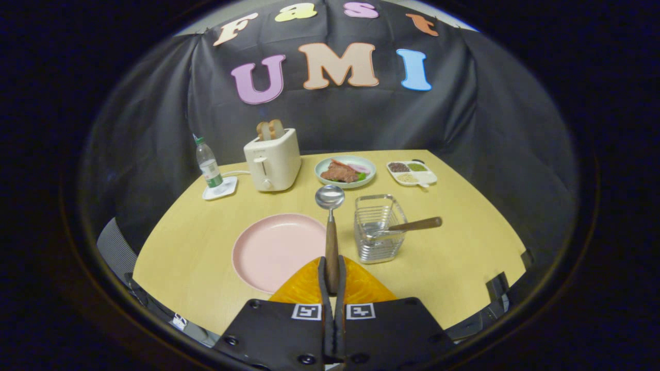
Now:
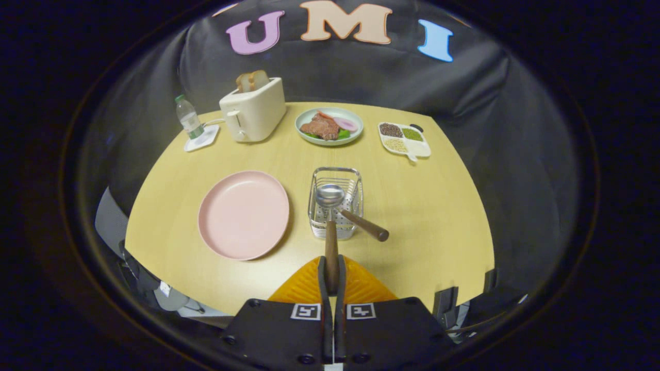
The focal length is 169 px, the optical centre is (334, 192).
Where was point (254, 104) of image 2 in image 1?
[279, 151]
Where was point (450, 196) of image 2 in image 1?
[465, 208]
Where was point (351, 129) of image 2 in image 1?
[365, 171]
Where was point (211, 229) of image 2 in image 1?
[247, 269]
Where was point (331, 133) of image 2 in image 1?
[351, 175]
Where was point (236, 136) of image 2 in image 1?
[262, 185]
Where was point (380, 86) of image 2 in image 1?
[377, 131]
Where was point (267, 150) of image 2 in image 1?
[293, 198]
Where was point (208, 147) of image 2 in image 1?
[228, 197]
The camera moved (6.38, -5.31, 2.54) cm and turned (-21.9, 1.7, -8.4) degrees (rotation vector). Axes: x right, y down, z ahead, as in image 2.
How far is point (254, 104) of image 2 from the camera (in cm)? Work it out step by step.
In image 1: (279, 151)
Lens distortion: too large to triangulate
Depth by eye ~ 33.1 cm
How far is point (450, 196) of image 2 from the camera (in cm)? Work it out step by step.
In image 1: (465, 208)
Lens distortion: too large to triangulate
Depth by eye ~ 35.6 cm
